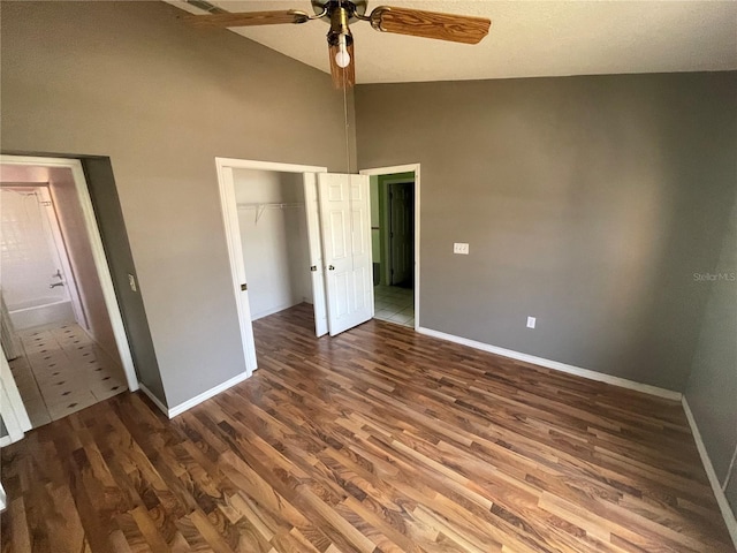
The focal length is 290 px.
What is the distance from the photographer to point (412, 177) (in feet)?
17.0

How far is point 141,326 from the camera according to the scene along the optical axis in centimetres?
231

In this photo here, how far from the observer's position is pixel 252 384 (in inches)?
109

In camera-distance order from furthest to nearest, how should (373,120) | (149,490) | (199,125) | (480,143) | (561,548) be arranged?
(373,120), (480,143), (199,125), (149,490), (561,548)

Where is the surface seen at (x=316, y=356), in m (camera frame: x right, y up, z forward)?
(-0.59, -0.90, 3.25)

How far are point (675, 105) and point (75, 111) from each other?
12.9ft

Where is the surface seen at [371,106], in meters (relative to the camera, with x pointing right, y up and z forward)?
(0.03, 2.00, 3.41)

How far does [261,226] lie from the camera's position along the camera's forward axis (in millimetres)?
4363

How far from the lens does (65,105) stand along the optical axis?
1662mm

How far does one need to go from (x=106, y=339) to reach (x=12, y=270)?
2315 millimetres

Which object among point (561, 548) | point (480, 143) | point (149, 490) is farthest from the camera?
point (480, 143)

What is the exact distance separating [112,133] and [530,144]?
126 inches

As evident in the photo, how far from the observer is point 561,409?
235 cm

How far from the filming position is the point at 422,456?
76.9 inches

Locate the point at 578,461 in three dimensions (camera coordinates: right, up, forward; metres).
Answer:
(1.37, -1.20, 1.89)

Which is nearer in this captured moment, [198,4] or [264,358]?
[198,4]

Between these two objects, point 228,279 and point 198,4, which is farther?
point 228,279

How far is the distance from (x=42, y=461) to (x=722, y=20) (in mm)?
4712

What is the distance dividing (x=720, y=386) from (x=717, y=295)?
2.14 feet

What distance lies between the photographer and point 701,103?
1.99m

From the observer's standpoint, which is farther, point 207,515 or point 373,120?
point 373,120

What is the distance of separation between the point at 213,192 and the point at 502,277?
2822 mm

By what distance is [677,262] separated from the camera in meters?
2.22
